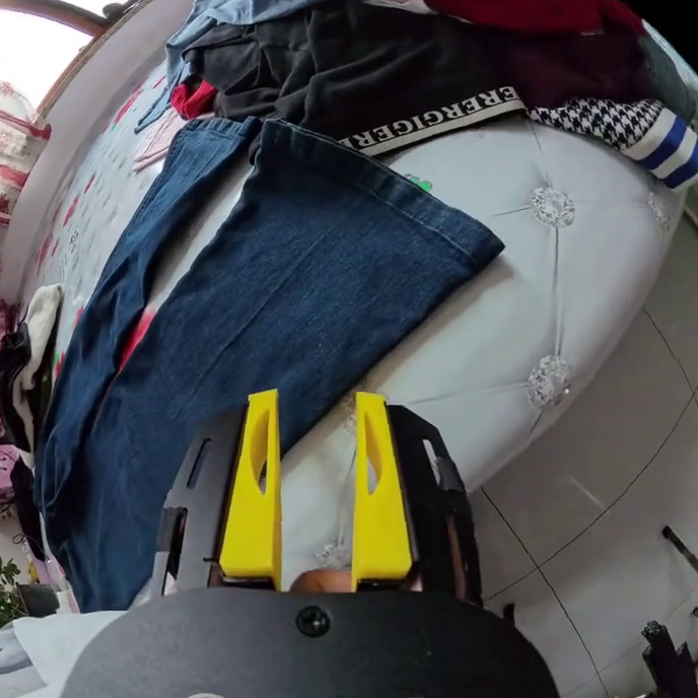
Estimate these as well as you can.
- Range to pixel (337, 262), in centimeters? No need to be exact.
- Roughly 20 cm.
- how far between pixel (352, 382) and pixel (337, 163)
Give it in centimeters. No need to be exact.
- Looks like 17 cm.
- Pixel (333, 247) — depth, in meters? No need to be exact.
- 0.20 m from the camera.
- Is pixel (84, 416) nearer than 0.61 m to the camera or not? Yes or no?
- yes
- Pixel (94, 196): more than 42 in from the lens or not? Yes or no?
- no
